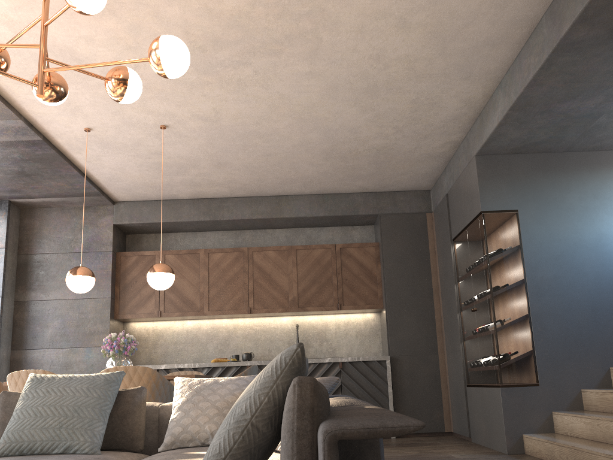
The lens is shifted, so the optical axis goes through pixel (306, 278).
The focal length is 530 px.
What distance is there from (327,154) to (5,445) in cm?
412

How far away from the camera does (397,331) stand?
6451 millimetres

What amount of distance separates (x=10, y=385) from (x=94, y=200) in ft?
11.3

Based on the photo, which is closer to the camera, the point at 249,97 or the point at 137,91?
the point at 137,91

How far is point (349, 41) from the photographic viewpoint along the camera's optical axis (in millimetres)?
3781

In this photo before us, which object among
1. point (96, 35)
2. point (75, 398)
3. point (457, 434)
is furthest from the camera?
point (457, 434)

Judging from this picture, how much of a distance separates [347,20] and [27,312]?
5225 millimetres

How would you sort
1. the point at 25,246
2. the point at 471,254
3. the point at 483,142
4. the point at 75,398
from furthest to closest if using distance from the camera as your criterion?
the point at 25,246 > the point at 471,254 > the point at 483,142 > the point at 75,398

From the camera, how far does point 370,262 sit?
6787 millimetres

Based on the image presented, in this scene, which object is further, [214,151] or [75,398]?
[214,151]

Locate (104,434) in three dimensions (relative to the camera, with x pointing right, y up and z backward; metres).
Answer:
(-1.05, -0.81, -2.76)

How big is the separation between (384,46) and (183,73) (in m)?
1.93

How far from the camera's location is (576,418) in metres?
4.22

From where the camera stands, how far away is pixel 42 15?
8.46 ft

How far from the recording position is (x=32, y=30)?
3544 mm

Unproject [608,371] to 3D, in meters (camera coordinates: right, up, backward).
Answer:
(2.68, -0.82, -4.69)

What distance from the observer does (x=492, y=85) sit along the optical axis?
444cm

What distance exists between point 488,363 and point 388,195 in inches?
106

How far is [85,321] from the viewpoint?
6.50m

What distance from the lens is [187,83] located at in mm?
4227

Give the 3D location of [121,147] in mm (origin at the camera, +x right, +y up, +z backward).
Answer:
(-1850, 1310, -5297)

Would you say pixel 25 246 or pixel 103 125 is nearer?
pixel 103 125

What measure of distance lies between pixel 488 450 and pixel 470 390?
76cm
